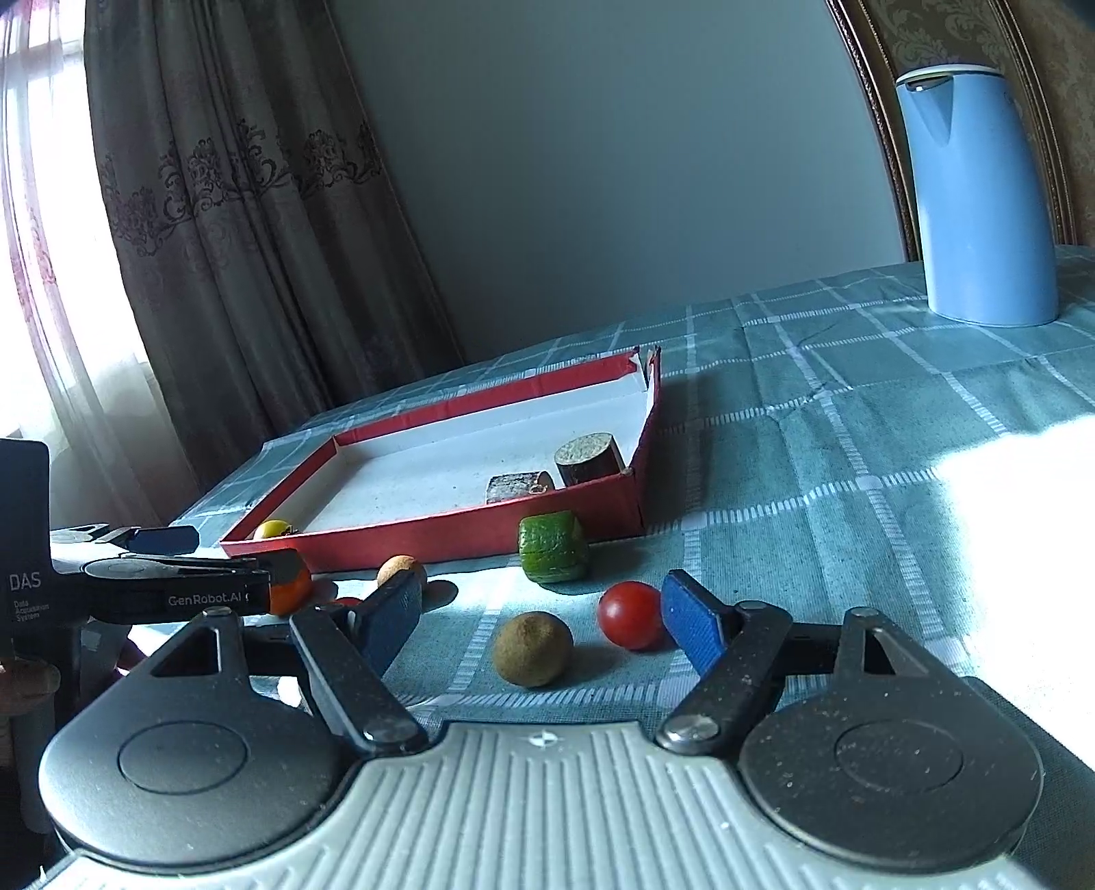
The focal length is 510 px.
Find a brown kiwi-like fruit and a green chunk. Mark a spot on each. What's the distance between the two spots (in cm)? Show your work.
Brown kiwi-like fruit: pixel (533, 648), depth ≈ 16.7 cm
Green chunk: pixel (554, 547), depth ≈ 21.6 cm
Offset across the image ≈ 2.8 cm
Depth offset = 21.6 - 16.7 = 4.9 cm
Straight-line distance = sqrt(offset across the image^2 + depth offset^2) = sqrt(2.8^2 + 4.9^2) = 5.6 cm
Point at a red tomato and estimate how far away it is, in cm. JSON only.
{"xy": [629, 614], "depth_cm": 17.0}
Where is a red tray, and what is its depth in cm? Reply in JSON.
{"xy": [438, 527], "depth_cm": 26.0}
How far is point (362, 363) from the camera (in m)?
1.162
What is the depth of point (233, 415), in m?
0.969
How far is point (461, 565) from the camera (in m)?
0.269
